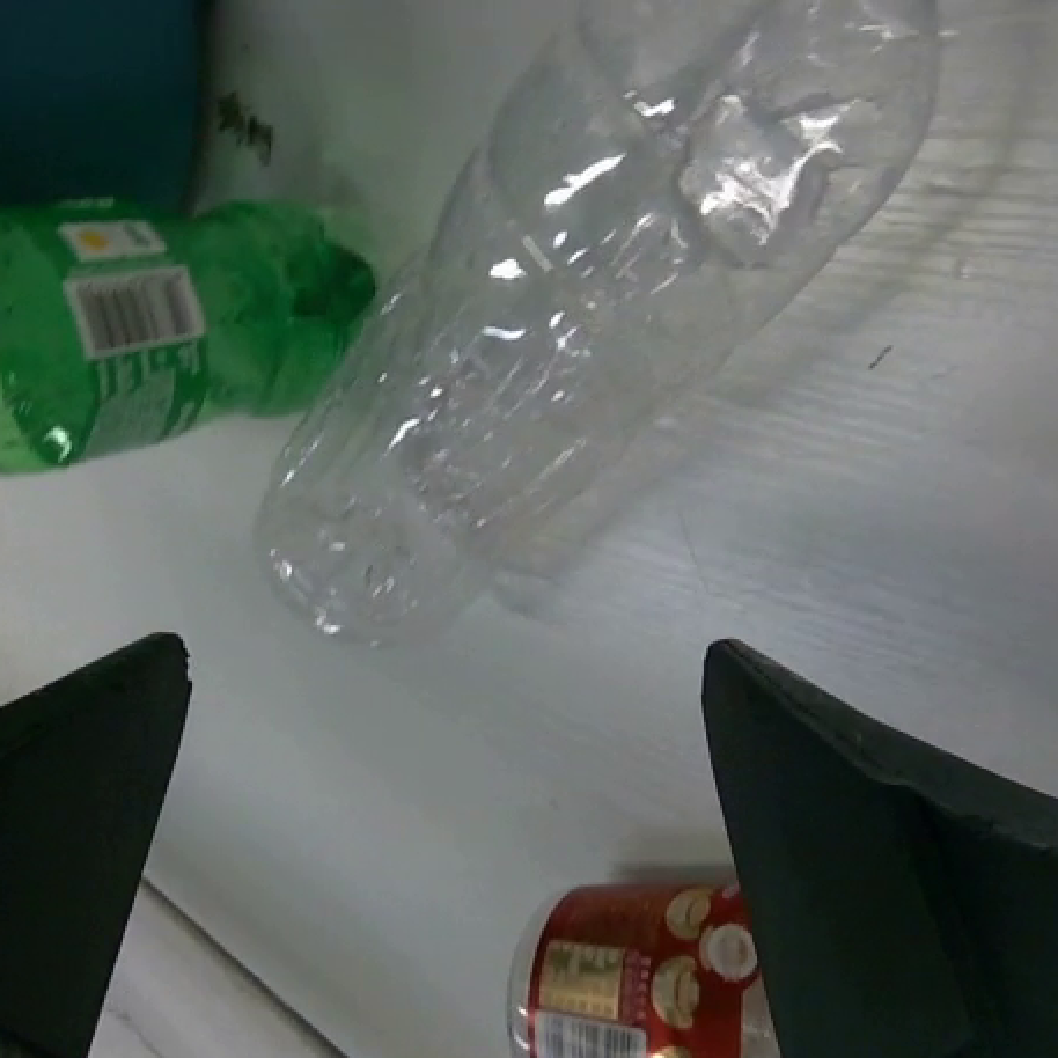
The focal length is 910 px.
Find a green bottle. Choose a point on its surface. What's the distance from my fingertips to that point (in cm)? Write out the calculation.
Where the fingertips would meet: pixel (440, 656), depth ≈ 14.9 cm
Green bottle: pixel (26, 339), depth ≈ 18.9 cm
Ahead = object depth − fingertip depth = 18.9 − 14.9 = 4.0 cm
Right of the fingertips ≈ -8.8 cm
Down from the fingertips ≈ -6.1 cm
Total distance = √(ahead² + right² + down²) = √(4.0² + (-8.8)² + (-6.1)²) = 11.4 cm
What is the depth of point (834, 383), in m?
0.187
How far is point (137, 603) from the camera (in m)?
0.421
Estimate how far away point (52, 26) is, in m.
0.221
